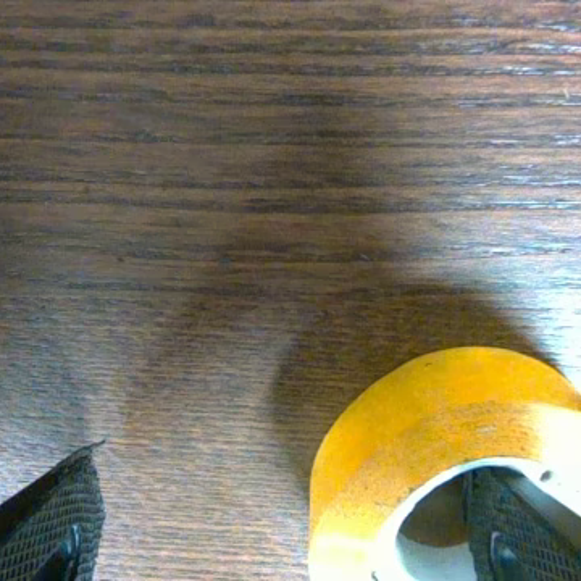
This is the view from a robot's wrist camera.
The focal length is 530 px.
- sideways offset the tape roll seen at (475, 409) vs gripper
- Right by 28 millimetres.
